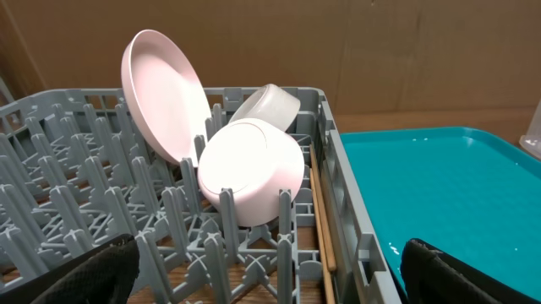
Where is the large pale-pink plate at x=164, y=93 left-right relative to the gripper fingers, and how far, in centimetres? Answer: Roughly 14.6 cm left for the large pale-pink plate at x=164, y=93.
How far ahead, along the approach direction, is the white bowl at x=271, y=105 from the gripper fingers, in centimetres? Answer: About 27.5 cm, forward only.
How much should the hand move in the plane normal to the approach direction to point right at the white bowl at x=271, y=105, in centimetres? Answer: In the gripper's own frame, pointing the fingers straight at the white bowl at x=271, y=105 calls for a shift of 0.1 cm right and 3.1 cm down.
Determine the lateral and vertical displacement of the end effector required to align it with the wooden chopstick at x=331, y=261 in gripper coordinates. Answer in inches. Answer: To line the gripper up with the wooden chopstick at x=331, y=261 in its own frame, it should move 2.2 in right and 4.9 in down.
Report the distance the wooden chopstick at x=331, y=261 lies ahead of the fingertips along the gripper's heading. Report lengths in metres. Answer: Still 0.107 m.
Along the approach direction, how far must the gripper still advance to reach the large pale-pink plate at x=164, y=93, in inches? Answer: The large pale-pink plate at x=164, y=93: 11.8 in.
